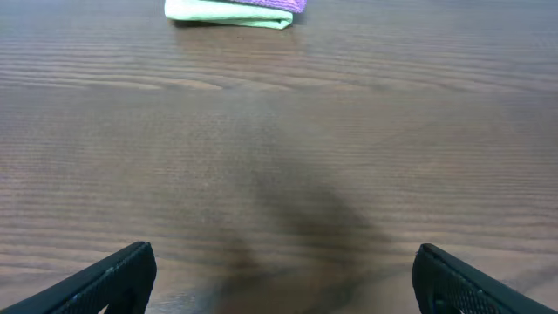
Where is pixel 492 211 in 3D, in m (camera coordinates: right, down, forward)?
(0.169, 0.043, 0.224)

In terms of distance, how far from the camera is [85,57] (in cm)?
31.7

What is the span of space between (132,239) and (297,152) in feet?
0.47

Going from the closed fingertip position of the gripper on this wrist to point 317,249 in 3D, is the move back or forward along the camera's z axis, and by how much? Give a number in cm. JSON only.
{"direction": "forward", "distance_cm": 10.6}

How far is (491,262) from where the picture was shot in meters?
0.20

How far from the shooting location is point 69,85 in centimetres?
28.8

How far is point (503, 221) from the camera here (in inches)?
8.64

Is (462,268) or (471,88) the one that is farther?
(471,88)

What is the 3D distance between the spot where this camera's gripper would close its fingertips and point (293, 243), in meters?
0.11

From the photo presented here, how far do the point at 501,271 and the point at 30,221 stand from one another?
0.34 m

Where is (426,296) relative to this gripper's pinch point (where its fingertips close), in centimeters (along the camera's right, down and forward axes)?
(4.6, 1.0, -0.8)

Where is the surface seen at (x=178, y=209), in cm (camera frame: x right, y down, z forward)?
(-7.8, 4.0, 21.5)

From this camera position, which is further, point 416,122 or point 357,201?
point 416,122

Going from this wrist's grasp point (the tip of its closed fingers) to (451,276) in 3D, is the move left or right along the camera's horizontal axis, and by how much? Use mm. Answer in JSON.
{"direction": "right", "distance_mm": 47}

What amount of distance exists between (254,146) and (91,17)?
304mm

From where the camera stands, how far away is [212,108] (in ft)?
0.91

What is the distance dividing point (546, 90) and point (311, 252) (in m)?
0.33

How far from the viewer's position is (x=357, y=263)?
0.644ft

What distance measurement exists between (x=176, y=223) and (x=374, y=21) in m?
0.36

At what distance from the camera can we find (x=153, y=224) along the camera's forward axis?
0.21 metres

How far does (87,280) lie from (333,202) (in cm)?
17.9

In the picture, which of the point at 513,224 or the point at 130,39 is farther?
the point at 130,39

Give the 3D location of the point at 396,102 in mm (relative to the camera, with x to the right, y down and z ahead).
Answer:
(120, -57, 294)

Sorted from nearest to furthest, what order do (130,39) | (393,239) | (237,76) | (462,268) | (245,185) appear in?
(462,268) < (393,239) < (245,185) < (237,76) < (130,39)

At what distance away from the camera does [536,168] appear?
25.1cm

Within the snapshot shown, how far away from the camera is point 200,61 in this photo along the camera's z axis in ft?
1.05

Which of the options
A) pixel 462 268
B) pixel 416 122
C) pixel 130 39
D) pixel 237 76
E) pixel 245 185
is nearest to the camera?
pixel 462 268
